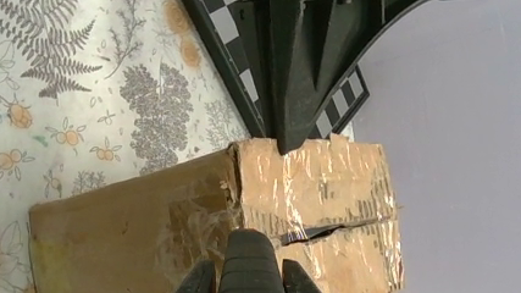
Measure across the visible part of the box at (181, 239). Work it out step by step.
Physical size ~ 26.8 cm
Opposite edges: (32, 255), (396, 217)
Apparent size = sqrt((396 - 32)**2 + (255 - 217)**2) = 366 px
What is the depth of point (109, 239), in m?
0.289
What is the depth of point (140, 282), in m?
0.274
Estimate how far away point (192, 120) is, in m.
0.513
